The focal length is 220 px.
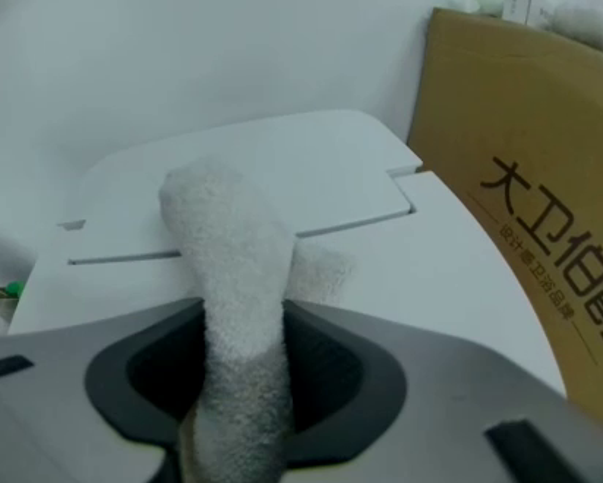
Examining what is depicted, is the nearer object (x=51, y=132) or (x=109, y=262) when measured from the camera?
(x=109, y=262)

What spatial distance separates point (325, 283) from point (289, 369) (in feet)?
0.150

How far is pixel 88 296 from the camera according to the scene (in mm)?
116

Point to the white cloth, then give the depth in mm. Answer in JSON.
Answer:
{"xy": [230, 262], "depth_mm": 96}

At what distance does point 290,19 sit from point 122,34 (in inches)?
10.75

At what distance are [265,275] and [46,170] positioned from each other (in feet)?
1.770

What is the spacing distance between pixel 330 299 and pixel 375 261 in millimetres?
49

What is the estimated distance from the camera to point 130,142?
0.296m

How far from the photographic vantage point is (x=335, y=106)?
1.266ft

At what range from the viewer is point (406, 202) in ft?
0.597

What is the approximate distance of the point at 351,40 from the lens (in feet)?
0.970

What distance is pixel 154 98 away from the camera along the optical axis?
259 mm

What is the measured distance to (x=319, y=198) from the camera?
18.1cm

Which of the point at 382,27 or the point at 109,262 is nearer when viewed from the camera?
the point at 109,262

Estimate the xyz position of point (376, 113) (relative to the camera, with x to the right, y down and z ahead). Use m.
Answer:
(0.175, -0.263, 0.426)

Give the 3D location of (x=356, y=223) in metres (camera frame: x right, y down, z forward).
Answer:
(0.042, -0.013, 0.170)

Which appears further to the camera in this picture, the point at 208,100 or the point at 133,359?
the point at 208,100

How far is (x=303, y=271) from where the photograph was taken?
11.6 cm
